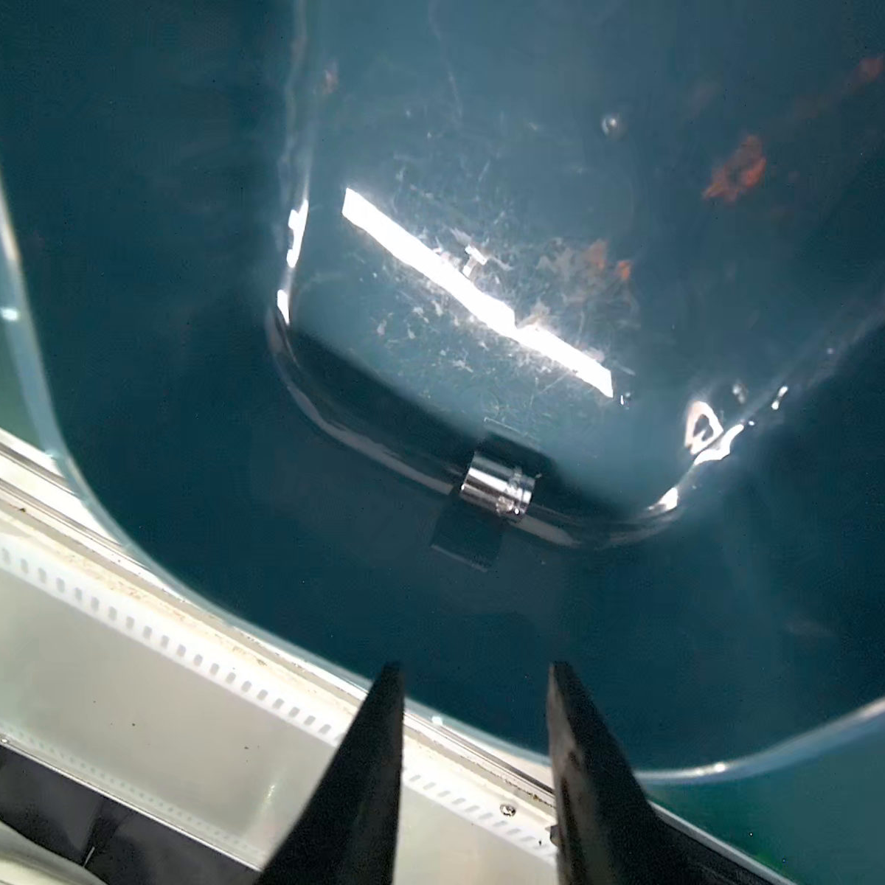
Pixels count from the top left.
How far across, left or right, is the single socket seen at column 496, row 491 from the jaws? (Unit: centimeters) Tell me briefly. Something like 1.0 cm right.
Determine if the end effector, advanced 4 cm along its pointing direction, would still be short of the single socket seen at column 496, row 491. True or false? true
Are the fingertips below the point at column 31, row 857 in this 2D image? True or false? False.
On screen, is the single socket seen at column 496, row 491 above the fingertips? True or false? True.
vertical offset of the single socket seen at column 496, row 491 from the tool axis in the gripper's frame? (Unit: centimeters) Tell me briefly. You need 0.6 cm up.
